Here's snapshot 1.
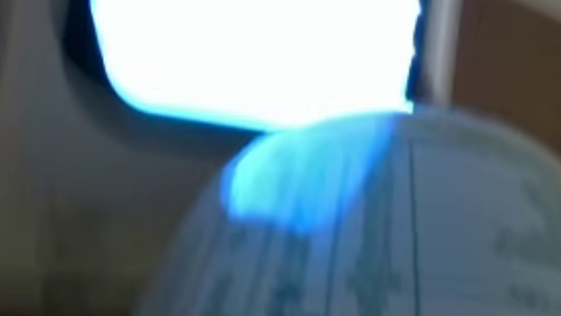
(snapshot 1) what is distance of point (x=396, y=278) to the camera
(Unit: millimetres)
68 mm
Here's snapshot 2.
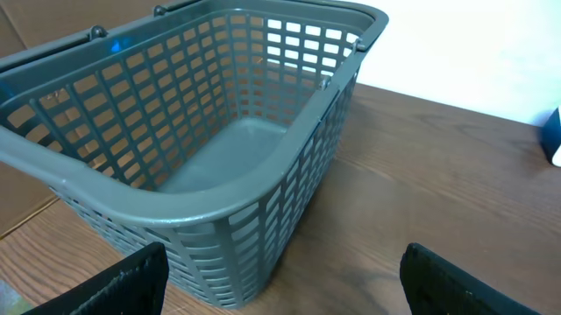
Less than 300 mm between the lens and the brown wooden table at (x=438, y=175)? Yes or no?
No
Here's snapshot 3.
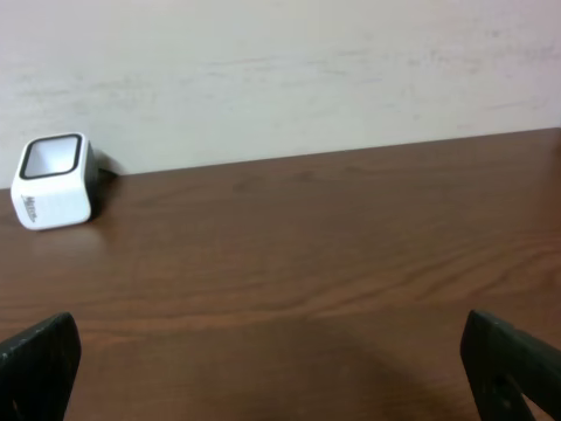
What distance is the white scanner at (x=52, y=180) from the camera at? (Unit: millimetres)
438 mm
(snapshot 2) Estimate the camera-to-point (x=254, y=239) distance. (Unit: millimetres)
242 mm
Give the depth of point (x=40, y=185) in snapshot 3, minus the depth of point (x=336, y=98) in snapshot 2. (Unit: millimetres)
201 mm
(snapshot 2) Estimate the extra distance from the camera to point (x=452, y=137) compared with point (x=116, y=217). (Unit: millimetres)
480 mm
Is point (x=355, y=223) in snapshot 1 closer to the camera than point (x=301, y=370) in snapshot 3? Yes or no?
Yes
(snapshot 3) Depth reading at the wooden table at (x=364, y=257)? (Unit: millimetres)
372 mm
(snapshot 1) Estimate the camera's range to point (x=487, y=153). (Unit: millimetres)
88 mm
